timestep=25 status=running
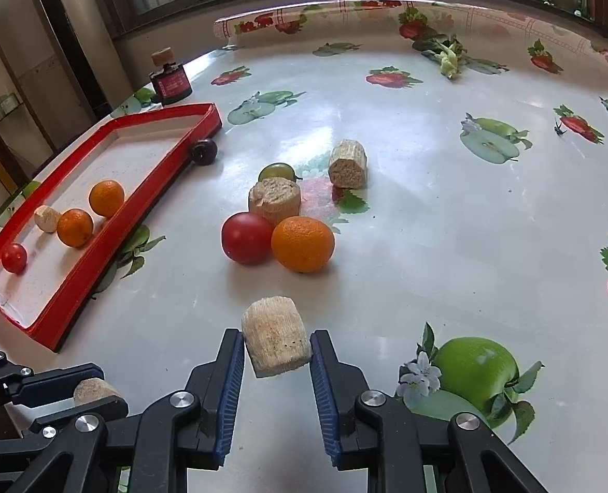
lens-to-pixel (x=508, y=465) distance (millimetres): 49
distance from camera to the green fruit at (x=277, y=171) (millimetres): 229
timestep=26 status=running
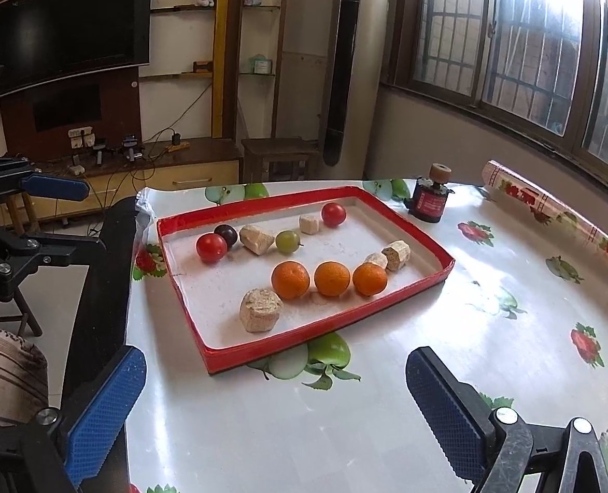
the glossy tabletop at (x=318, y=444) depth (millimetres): 191
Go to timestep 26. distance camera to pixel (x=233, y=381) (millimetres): 225
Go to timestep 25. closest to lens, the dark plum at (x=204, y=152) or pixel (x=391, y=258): pixel (x=391, y=258)
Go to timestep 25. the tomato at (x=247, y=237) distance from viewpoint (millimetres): 189
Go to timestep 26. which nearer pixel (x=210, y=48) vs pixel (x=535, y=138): pixel (x=535, y=138)
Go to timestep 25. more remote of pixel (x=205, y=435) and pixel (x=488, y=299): pixel (x=488, y=299)
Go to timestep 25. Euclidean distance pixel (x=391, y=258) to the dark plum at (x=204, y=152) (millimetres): 198
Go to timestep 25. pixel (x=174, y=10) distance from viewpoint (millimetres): 1416
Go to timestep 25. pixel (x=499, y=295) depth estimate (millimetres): 160
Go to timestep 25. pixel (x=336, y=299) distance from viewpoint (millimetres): 177
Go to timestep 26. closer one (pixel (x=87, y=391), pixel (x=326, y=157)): pixel (x=87, y=391)
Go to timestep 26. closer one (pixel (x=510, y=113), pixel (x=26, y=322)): pixel (x=26, y=322)
